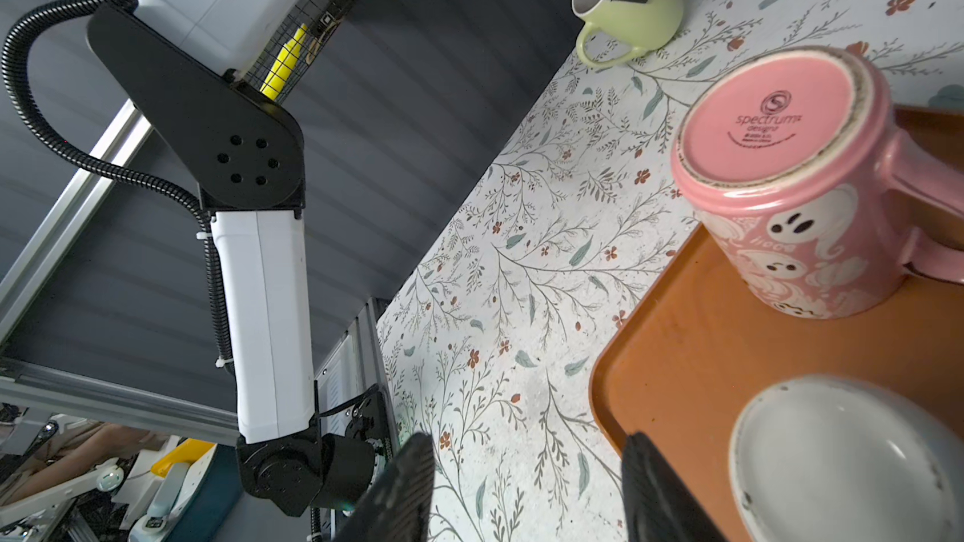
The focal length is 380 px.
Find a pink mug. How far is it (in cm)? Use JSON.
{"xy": [788, 196], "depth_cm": 15.0}
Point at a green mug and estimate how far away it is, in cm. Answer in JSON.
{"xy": [647, 12], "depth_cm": 40.4}
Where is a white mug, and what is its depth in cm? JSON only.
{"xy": [843, 469], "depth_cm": 11.3}
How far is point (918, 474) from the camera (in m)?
0.102
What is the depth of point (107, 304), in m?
0.526
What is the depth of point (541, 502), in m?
0.285
